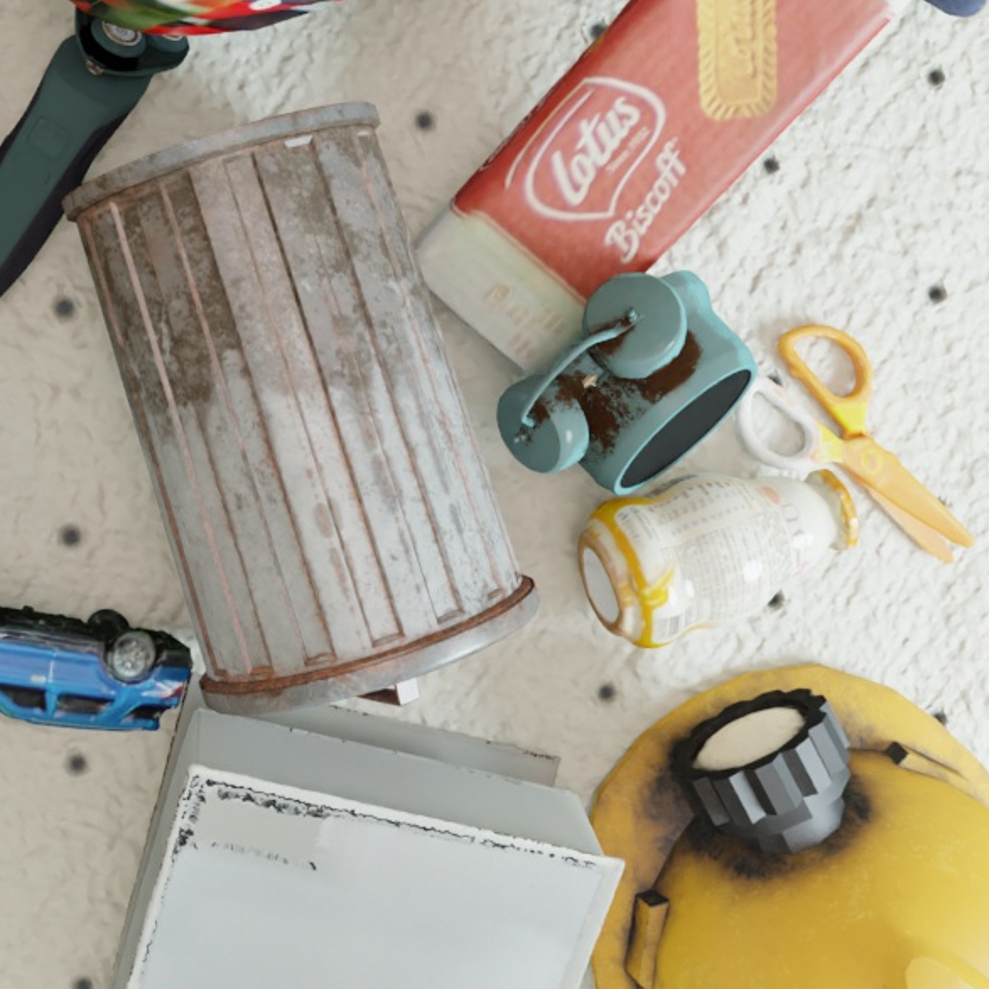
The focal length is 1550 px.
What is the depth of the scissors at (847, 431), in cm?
66.2
